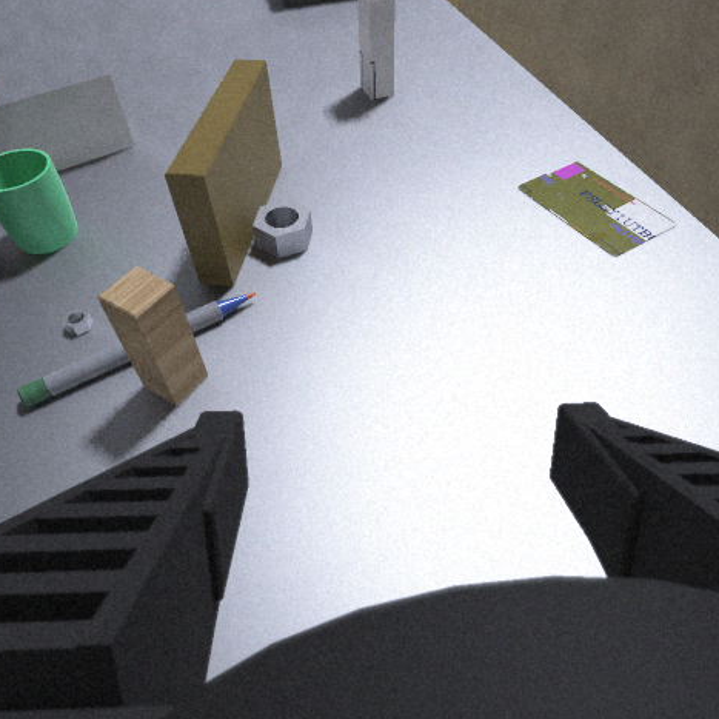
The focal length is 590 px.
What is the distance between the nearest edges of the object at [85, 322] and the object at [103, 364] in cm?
2.7 cm.
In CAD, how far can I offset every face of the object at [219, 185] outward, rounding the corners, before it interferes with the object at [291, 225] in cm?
0.4 cm.
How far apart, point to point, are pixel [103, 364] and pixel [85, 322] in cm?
3.7 cm.
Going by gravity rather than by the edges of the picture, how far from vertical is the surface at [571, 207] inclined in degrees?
90°.
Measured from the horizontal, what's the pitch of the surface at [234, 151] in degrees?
90°.
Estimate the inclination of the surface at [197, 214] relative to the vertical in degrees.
0°.
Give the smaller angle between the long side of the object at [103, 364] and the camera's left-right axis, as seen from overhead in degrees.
33°.
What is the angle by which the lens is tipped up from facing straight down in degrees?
39°.
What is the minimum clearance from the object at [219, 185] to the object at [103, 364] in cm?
1.5 cm.
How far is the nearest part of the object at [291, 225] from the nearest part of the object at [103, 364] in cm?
3.6 cm.
